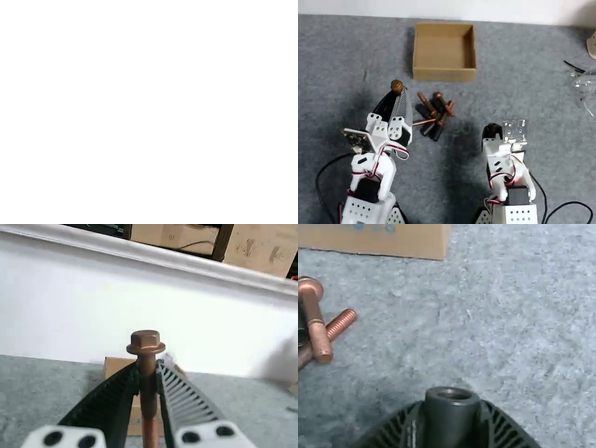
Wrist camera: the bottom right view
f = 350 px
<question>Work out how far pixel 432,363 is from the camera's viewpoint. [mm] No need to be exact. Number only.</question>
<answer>210</answer>
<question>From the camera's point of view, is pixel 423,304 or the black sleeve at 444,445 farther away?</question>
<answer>pixel 423,304</answer>
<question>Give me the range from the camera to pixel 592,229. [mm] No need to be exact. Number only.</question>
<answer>286</answer>
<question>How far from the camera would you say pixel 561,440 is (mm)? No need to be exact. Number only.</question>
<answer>180</answer>
